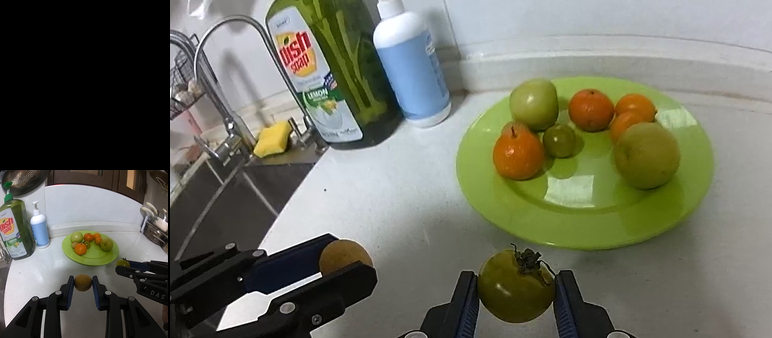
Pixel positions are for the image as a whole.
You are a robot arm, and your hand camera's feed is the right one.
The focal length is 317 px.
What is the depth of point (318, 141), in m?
0.401
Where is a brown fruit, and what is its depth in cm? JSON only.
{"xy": [341, 254], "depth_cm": 13.4}
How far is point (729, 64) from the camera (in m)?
0.279
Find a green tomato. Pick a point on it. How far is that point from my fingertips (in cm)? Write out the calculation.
Where the fingertips would meet: at (518, 281), depth: about 12.9 cm
Green tomato: at (515, 287), depth: about 11.0 cm
Ahead = object depth - fingertip depth = 11.0 - 12.9 = -1.9 cm
Right of the fingertips: about -0.1 cm
Down from the fingertips: about -0.3 cm
Straight-line distance = sqrt(ahead^2 + right^2 + down^2) = sqrt((-1.9)^2 + (-0.1)^2 + (-0.3)^2) = 1.9 cm
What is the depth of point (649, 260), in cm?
19.6
